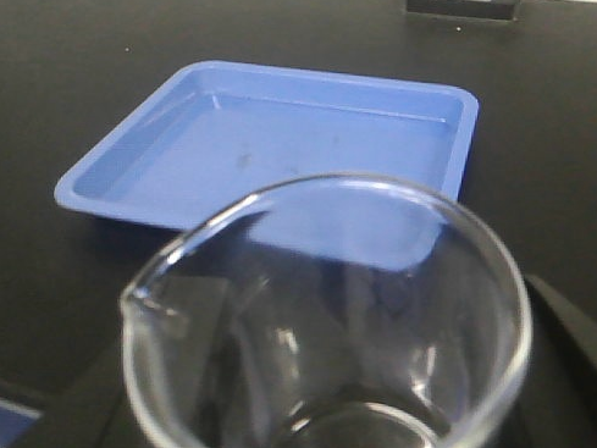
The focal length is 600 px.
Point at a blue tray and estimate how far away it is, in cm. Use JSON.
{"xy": [228, 131], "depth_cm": 61.3}
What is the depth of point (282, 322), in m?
0.115
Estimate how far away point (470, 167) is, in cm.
55.4
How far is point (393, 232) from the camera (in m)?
0.118
